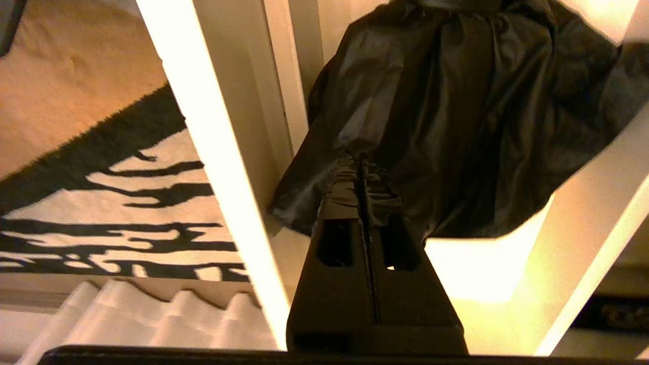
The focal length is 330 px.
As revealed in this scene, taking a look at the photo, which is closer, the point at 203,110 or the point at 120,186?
the point at 203,110

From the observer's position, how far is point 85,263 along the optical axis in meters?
1.009

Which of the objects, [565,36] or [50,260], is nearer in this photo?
[565,36]

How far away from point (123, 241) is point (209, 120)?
0.914m

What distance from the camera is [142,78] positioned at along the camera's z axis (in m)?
0.556

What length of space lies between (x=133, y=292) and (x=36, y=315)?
32.2 centimetres

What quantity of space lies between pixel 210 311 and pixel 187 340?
102mm

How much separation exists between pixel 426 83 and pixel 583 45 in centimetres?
7.9

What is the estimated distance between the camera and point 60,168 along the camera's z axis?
2.392 ft

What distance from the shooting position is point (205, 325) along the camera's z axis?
40.52 inches

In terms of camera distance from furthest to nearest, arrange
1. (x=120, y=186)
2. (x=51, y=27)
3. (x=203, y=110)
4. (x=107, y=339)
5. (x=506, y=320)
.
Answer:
(x=107, y=339)
(x=120, y=186)
(x=51, y=27)
(x=506, y=320)
(x=203, y=110)

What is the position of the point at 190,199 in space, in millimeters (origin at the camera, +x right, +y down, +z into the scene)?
(-297, 37, 730)

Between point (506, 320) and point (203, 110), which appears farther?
point (506, 320)

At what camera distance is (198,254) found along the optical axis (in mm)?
877

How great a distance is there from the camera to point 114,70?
0.551 metres

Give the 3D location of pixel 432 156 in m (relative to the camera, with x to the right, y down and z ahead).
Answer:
(0.053, -0.013, 0.160)

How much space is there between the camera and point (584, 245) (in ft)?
0.655

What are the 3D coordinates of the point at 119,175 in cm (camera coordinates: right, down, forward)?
(-44.6, -1.8, 71.3)

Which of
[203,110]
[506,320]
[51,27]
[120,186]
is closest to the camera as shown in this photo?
[203,110]

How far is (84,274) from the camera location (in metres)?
1.052

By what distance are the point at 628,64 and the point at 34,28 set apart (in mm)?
733

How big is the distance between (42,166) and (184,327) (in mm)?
588

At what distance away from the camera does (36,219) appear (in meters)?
0.870
